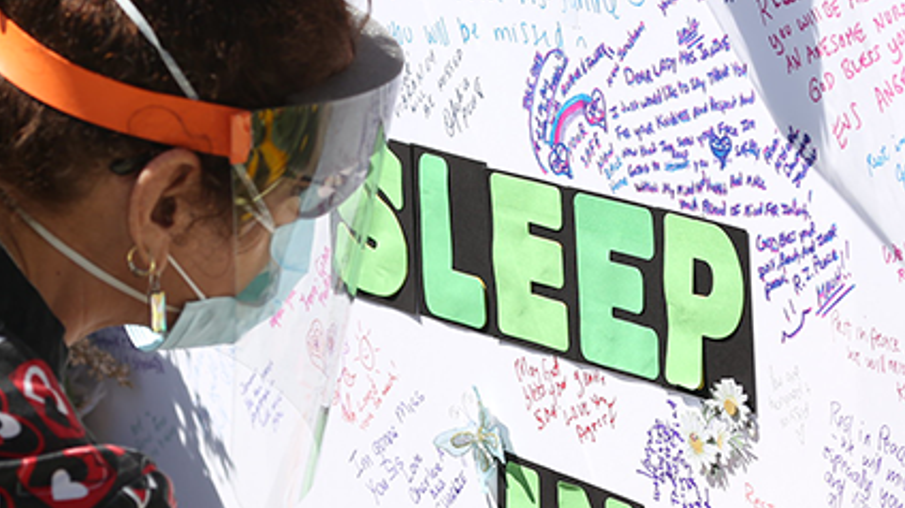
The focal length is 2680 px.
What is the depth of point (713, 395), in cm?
181.2
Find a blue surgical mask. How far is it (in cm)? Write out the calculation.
Location: (205, 308)
Edges: (33, 231), (295, 289)
Span in pixels = sqrt((295 - 33)^2 + (289 - 231)^2) = 268 px
True span ≈ 16.3 cm
Distance from the camera = focal length * true span / span in pixels = 2680 * 16.3 / 268 = 163.0 cm
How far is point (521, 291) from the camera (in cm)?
193.3
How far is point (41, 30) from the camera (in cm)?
151.2
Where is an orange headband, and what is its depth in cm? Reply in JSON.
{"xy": [114, 97], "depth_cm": 149.1}
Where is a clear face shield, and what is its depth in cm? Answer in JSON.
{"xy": [270, 244], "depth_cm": 159.9}
